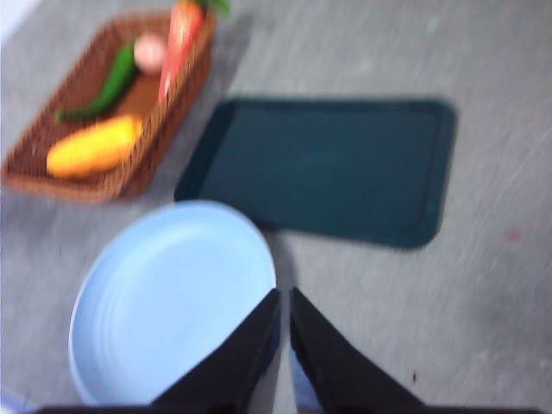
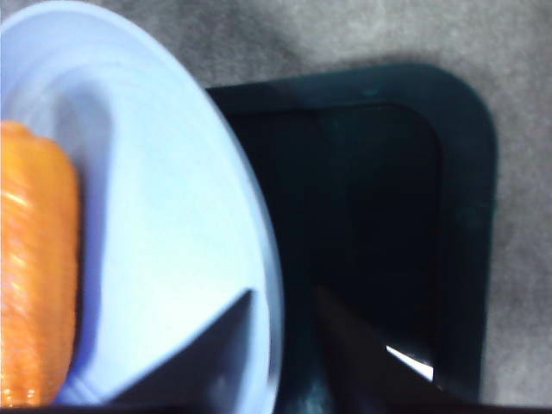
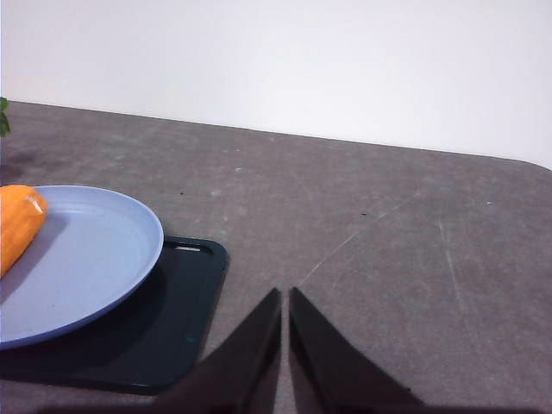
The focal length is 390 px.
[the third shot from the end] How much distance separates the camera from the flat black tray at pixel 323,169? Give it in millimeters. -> Somewhere near 378 millimeters.
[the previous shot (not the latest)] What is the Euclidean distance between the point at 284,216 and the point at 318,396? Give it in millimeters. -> The distance is about 62 millimeters.
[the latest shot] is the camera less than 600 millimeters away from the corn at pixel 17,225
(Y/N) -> Y
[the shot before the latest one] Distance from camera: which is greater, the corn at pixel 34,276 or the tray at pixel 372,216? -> The corn sits farther back.
